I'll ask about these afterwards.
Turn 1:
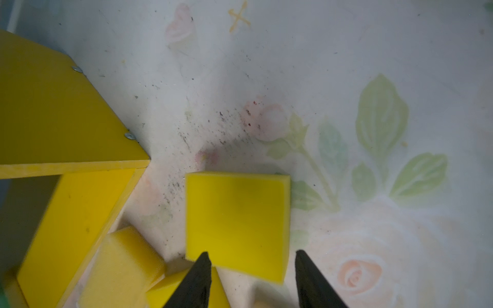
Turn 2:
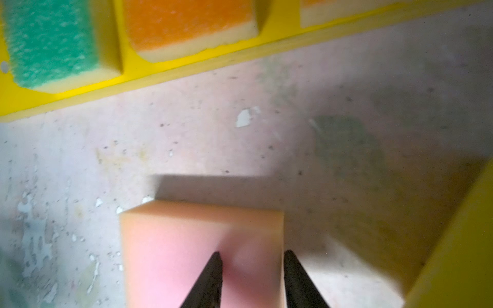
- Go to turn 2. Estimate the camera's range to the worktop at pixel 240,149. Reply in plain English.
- Looks like 117 millimetres.
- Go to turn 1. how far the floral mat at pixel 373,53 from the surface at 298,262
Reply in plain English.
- About 142 millimetres.
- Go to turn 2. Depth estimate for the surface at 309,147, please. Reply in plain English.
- It's 106 millimetres away.
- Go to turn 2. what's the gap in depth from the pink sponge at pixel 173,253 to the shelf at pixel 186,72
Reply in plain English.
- The gap is 21 millimetres.
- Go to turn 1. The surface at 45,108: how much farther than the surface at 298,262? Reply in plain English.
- The surface at 45,108 is 66 millimetres farther back.
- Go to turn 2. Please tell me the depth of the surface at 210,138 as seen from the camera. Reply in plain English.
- It's 121 millimetres away.
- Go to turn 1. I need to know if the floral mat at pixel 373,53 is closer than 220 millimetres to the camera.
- Yes.
